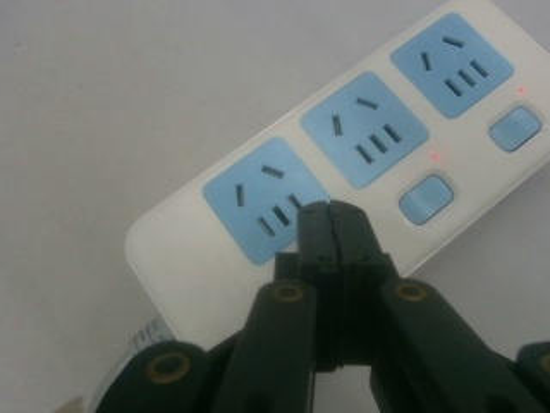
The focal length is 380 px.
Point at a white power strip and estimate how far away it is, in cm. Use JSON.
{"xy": [482, 95], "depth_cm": 13.3}
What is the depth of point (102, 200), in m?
0.158
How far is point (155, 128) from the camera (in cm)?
16.6
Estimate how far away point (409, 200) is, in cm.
12.5
